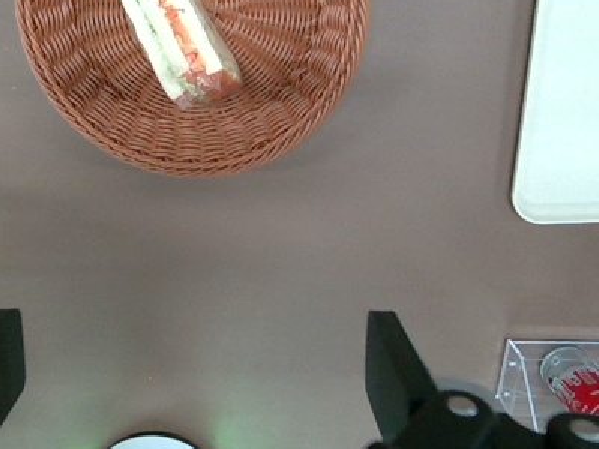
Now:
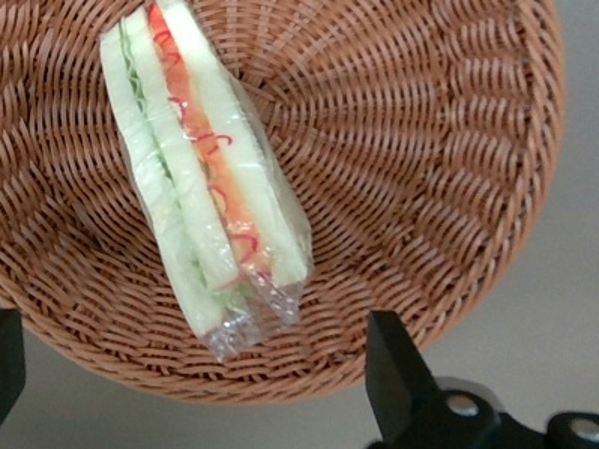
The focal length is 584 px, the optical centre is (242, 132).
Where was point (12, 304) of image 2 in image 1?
[78, 124]
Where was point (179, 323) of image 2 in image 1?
[173, 136]
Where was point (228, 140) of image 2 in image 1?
[182, 10]
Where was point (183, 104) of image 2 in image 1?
out of view
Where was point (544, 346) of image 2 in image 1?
[401, 143]
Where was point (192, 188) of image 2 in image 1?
[166, 34]
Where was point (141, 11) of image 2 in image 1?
out of view
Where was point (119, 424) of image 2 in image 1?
[146, 214]
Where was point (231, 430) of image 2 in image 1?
[215, 213]
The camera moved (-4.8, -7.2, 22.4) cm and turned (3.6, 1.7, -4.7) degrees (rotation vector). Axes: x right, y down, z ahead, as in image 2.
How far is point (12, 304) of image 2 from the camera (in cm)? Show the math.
Match in image 1: (78, 124)
Lens distortion: small
Without the rotation = (78, 124) rotated by (-3.6, -1.7, 4.7) degrees = (59, 147)
Parallax in y = 147 - 304 = -157 px
Pixels from centre = 147 - 132 = 15 px
Depth = (focal length * move down - pixels from centre * move ahead) / parallax = (584 * (-7.2) - 15 * 22.4) / (-157) = (-4204.8 - 336) / (-157) = -4540.8 / (-157) = 28.9 cm
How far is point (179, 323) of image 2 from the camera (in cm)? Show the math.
Match in image 1: (173, 136)
Lens distortion: small
Without the rotation = (173, 136) rotated by (-3.6, -1.7, 4.7) degrees = (154, 166)
Parallax in y = 166 - 323 = -157 px
Pixels from centre = 166 - 132 = 34 px
Depth = (focal length * move down - pixels from centre * move ahead) / parallax = (584 * (-7.2) - 34 * 22.4) / (-157) = (-4204.8 - 761.6) / (-157) = -4966.4 / (-157) = 31.6 cm
